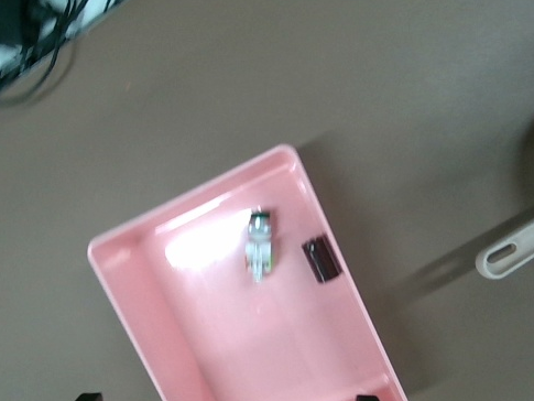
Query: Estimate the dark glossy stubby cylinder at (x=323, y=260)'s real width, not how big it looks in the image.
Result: 3.2 centimetres
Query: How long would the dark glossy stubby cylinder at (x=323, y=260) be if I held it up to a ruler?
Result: 5.1 centimetres
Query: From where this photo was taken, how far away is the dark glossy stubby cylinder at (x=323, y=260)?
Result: 49.9 centimetres
